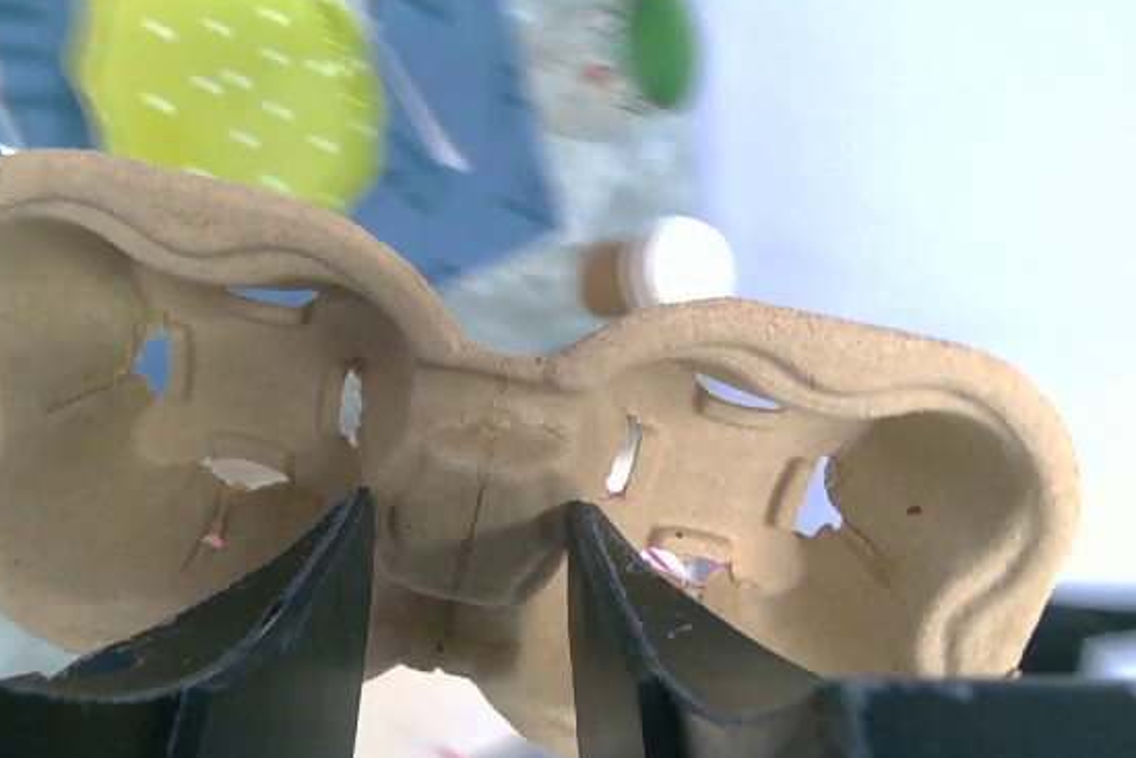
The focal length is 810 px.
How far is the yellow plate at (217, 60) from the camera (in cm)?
51.3
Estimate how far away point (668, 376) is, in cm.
16.3
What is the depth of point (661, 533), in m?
0.185
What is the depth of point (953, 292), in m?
0.718
